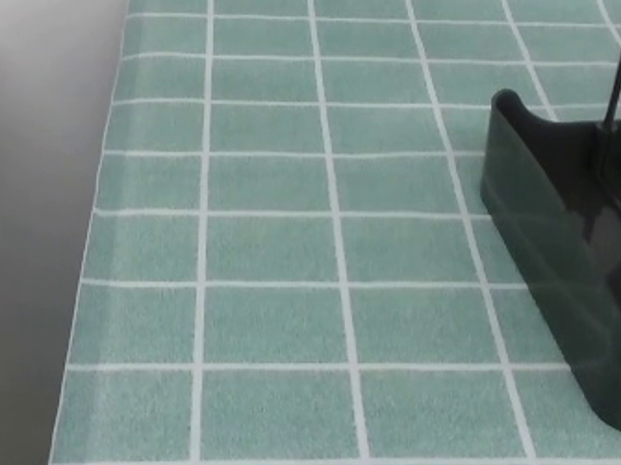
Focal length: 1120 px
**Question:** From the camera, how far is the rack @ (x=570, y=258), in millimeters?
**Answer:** 373 mm

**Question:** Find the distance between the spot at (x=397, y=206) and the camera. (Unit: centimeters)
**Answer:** 44.9 cm

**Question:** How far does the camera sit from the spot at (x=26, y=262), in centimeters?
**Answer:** 70.7 cm

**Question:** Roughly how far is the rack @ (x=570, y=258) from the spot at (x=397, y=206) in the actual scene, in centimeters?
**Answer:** 9.4 cm

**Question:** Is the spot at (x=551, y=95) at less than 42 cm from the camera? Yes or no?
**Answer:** no

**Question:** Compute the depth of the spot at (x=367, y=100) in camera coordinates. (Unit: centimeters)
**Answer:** 51.4 cm

